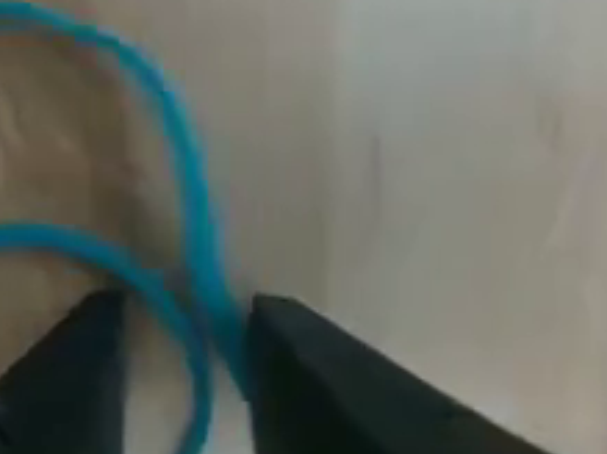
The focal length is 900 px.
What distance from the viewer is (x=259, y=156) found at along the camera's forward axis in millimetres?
92

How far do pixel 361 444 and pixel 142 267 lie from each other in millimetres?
33

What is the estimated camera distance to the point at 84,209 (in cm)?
9.2

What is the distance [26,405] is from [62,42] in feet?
0.119

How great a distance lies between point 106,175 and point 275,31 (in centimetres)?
2.2

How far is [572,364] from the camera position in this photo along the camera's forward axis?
0.108 metres

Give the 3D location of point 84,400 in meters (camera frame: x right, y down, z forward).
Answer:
(-0.019, 0.015, 0.075)

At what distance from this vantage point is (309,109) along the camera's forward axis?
92 millimetres

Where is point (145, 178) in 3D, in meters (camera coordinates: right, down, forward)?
(-0.016, -0.005, 0.092)

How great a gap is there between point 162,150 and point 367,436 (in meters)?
0.036

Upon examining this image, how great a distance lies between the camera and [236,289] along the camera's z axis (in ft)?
0.319

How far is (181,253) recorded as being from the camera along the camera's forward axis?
0.095 m

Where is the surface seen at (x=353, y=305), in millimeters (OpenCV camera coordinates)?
(5, 8, 100)

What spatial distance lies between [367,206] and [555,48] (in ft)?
0.078

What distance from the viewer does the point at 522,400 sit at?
0.353 ft

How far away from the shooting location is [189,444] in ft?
0.334

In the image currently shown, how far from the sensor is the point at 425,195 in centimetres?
9.7
